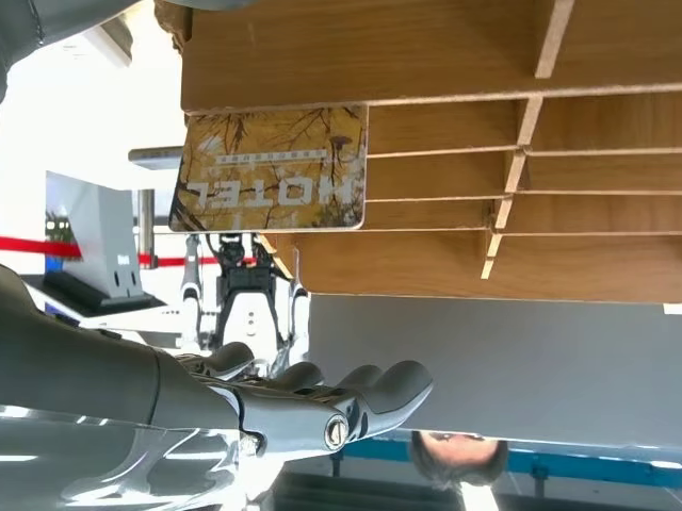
Query: Can you tell how far the spot at column 190, row 290 is from the camera in millimeters? Leave out the unit.
Result: 2347
Query: What is the distance between the camera and the spot at column 58, row 103 in millimeters? Leave out the unit.
Result: 338
Query: How far is the spot at column 93, row 310 from me, looking through this camera in millimeters? Leave out the unit.
Result: 1320
Query: Measure how far the spot at column 58, row 103 and the spot at column 190, row 290 are from each other. In millimeters, please. Leave out the unit.
Result: 2110
Query: the depth at the spot at column 497, row 124 in millimeters? Leave out the unit.
Result: 150
Query: Is the spot at column 275, row 48 nearer than 60 mm to the camera or not?
Result: no
Query: Is the spot at column 190, row 52 at a shallower depth than the spot at column 253, row 307?
Result: yes
